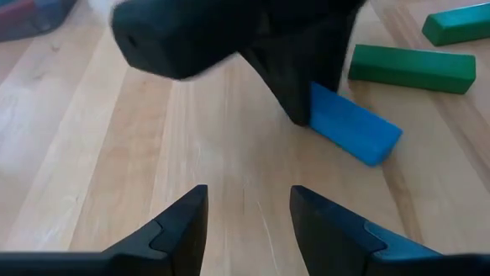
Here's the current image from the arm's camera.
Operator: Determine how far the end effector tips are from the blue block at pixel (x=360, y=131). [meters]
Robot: 0.090 meters.
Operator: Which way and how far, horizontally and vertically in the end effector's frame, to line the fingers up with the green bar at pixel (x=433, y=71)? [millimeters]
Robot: Right by 130 millimeters, up by 46 millimeters.
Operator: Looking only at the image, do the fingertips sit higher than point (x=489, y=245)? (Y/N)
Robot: Y.
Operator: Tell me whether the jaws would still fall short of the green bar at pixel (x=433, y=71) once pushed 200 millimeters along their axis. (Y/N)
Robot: N.
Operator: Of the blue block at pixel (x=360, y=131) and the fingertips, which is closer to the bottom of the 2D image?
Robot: The fingertips.
